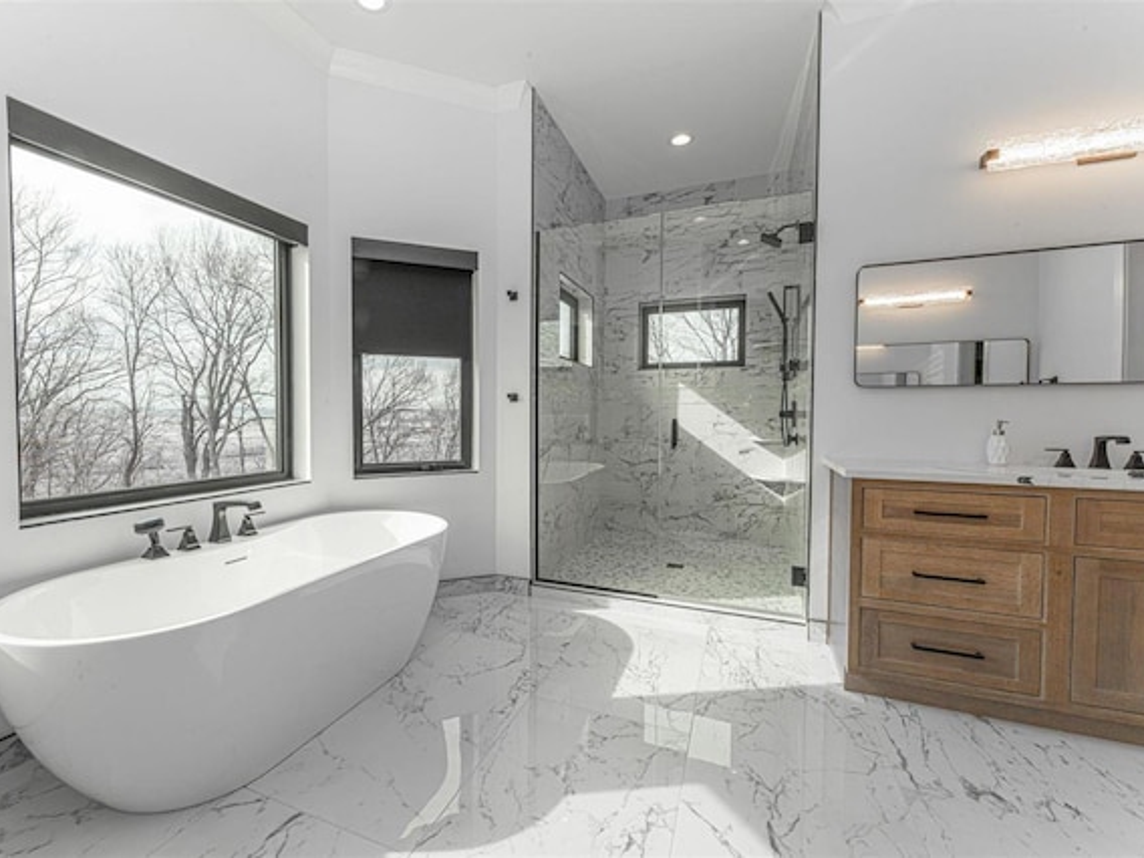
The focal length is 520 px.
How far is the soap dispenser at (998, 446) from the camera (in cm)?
208.8
